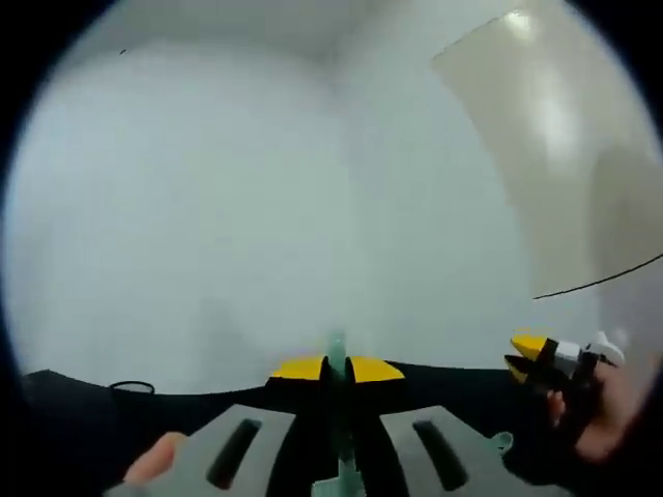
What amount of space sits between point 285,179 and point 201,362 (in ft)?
1.982

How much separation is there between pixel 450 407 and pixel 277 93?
116.0 centimetres

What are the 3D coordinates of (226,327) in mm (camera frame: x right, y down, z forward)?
(-289, 187, 492)

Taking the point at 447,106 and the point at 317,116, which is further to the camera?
the point at 317,116

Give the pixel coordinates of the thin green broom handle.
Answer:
(337, 414)

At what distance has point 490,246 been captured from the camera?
1.298ft

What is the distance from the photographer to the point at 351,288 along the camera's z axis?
28.01 inches

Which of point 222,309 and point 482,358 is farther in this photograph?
point 222,309

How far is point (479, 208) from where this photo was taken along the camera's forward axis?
16.42 inches

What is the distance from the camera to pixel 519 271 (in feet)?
1.095

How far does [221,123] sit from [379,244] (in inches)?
27.73

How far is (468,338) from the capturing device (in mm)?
426

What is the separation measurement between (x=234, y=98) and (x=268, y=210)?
1.721 ft

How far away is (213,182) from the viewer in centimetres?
54.9

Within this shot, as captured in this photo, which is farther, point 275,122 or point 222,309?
point 275,122

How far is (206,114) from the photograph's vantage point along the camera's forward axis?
22.07 inches

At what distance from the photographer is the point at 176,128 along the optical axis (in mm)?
495

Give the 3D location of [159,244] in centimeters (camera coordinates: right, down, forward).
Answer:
(-47.3, -2.8, 43.5)
